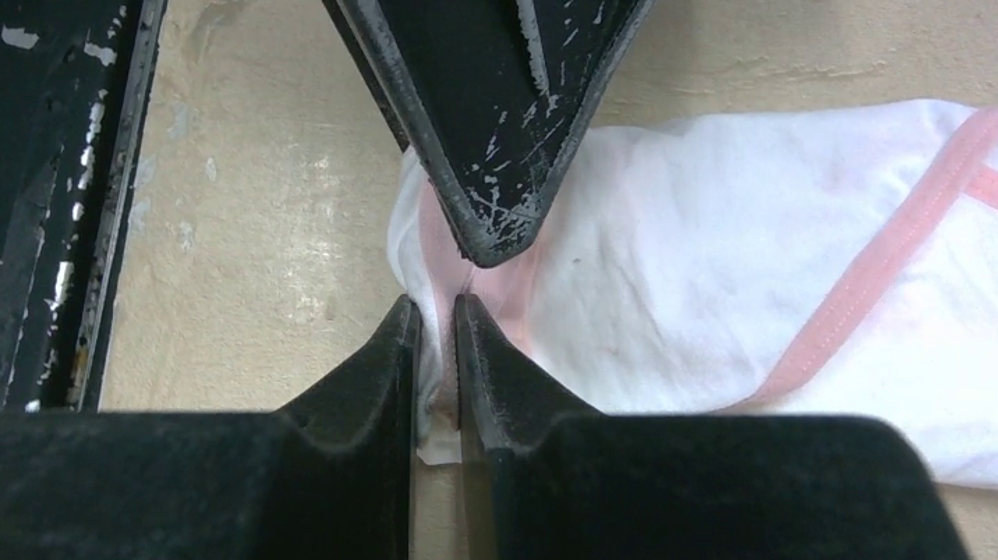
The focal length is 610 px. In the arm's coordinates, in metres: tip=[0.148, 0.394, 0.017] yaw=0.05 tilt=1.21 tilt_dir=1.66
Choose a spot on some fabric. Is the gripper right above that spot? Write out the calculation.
Fabric: at (771, 265)
Where the gripper would land: (445, 319)
Error right in the picture: about 0.080 m
Error up in the picture: about 0.008 m
Picture right, in the arm's axes = (cos(yaw), sin(yaw)) = (cos(0.05), sin(0.05)) = (0.999, 0.050)
Picture up, in the arm's axes = (-sin(yaw), cos(yaw)) = (-0.050, 0.999)
Move = error right * picture right + error up * picture up = 0.080 * (0.999, 0.050) + 0.008 * (-0.050, 0.999) = (0.080, 0.012) m
New position = tip + move = (0.148, 0.394) + (0.080, 0.012) = (0.228, 0.406) m
Length of the move = sqrt(0.080^2 + 0.012^2) = 0.081 m
Lined up (within 0.02 m)? 0.081 >= 0.02, so no
